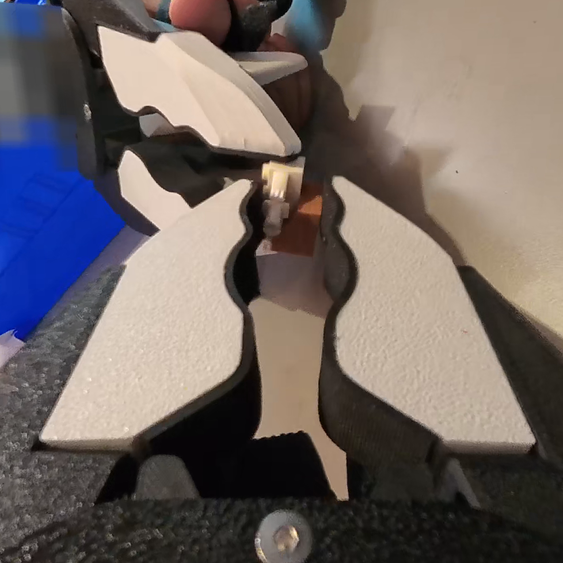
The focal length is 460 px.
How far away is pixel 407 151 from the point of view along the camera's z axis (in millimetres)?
200

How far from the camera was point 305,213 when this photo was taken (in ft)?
0.420

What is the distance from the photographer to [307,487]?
0.604 feet

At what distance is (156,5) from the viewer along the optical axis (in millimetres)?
180

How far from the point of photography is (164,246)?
0.324ft

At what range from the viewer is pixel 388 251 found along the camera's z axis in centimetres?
9.7

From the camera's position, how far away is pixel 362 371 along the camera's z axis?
0.074 meters

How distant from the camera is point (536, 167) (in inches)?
6.27

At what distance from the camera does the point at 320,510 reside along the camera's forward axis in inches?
2.17
